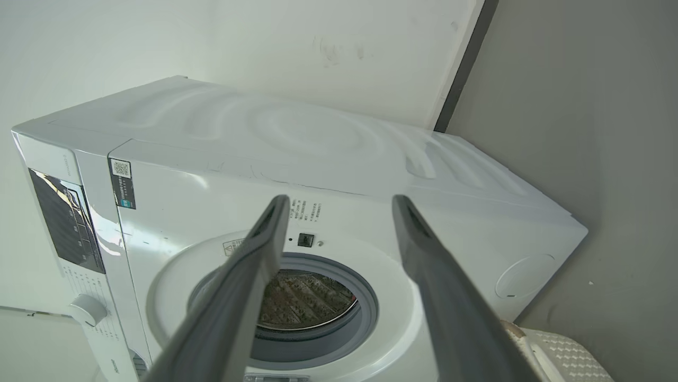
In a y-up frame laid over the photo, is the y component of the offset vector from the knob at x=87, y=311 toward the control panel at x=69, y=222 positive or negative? positive
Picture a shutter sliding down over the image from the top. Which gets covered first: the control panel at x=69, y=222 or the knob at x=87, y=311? the control panel
